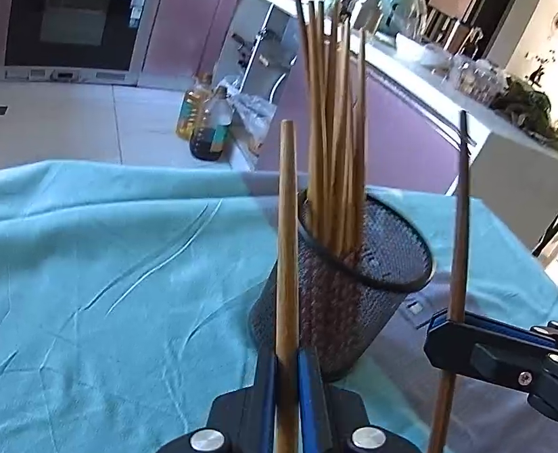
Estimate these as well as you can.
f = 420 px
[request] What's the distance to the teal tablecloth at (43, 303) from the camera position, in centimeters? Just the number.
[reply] 21.2
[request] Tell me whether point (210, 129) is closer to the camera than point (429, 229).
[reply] no
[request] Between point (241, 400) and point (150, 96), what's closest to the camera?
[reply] point (241, 400)
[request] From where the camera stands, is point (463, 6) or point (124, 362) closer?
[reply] point (124, 362)
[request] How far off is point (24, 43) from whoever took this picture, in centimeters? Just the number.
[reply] 183.5
